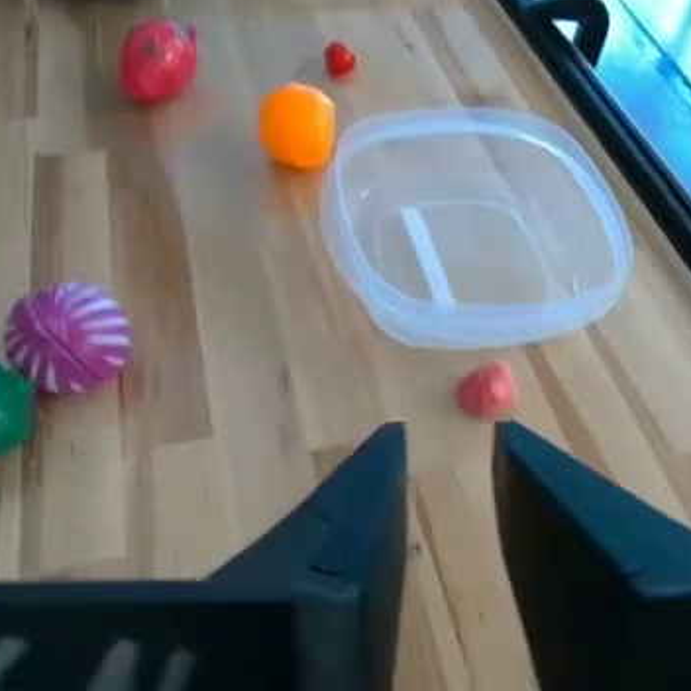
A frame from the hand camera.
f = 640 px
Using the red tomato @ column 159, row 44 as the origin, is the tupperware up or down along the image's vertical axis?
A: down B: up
A
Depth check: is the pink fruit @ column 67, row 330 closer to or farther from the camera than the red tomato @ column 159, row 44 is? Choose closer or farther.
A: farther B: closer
B
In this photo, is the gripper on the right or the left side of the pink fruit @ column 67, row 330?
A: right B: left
A
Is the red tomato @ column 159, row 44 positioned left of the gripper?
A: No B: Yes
B
